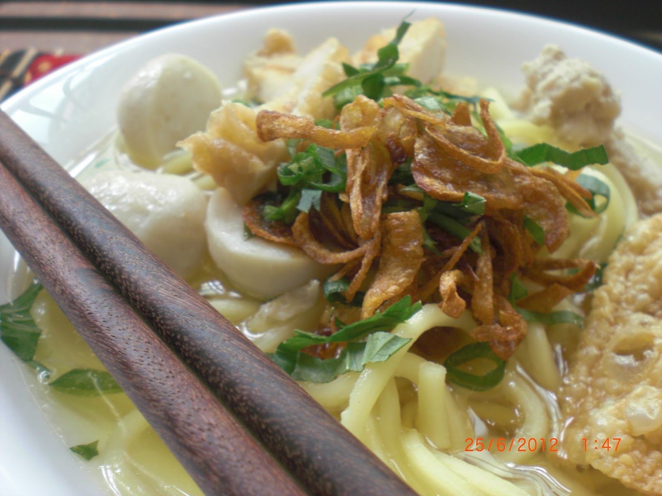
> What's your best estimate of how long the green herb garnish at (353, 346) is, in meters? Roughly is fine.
It's 0.03 meters long.
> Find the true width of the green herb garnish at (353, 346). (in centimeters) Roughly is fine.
I'd put it at 1 centimeter.
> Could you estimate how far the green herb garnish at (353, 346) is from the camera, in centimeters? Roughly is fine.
Its depth is about 16 centimeters.
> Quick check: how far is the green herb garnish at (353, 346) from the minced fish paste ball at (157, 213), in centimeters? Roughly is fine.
They're about 6 centimeters apart.
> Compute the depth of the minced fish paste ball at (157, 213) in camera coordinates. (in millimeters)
Somewhere near 177 millimeters.
